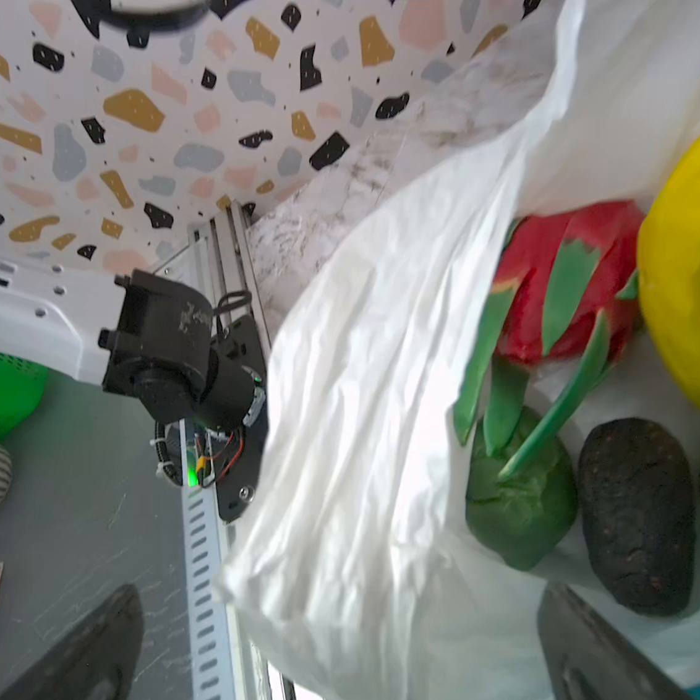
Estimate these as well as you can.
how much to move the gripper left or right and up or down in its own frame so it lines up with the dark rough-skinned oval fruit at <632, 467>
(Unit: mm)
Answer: 143 to the right, then 44 down
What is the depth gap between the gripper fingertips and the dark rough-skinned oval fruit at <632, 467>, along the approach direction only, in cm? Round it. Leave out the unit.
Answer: 10
